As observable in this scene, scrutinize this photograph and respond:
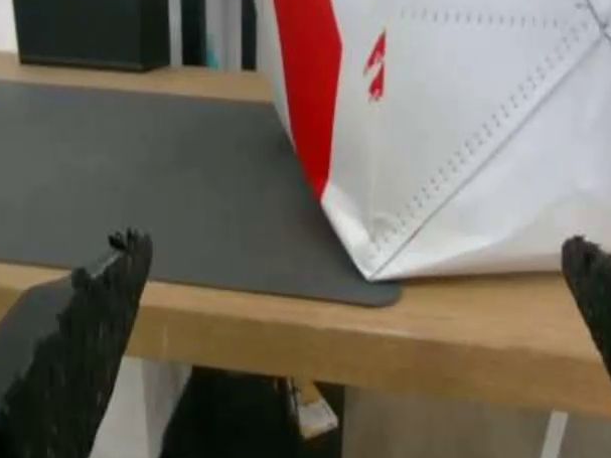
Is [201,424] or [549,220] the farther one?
[201,424]

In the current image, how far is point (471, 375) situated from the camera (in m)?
0.197

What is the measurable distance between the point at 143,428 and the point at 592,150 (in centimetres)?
111.9

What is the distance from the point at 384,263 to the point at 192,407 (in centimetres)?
114.6

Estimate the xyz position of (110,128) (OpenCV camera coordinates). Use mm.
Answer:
(-186, -72, 473)

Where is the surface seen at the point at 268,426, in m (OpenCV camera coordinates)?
(-0.095, 0.377, 1.240)

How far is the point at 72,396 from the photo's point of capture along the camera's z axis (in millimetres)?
90

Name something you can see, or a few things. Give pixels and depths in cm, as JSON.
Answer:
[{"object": "mat", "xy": [31, 159], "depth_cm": 38.8}]

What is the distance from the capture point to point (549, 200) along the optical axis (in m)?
0.225

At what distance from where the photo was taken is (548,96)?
215 mm

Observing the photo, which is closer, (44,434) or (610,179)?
(44,434)

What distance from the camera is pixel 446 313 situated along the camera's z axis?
21.3 centimetres

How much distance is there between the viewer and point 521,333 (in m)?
0.200

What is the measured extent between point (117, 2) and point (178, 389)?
78.3cm

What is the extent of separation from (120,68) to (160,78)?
0.072 metres

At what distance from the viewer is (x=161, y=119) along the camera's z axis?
20.12 inches

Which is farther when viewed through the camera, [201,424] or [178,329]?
[201,424]

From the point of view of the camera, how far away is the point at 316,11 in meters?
0.229
